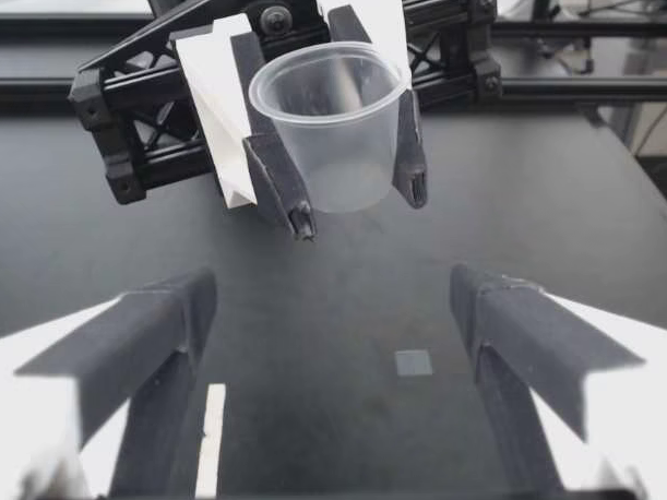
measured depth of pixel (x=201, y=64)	21.5 centimeters
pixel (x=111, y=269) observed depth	42.7 centimeters
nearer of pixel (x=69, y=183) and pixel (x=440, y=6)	pixel (x=440, y=6)
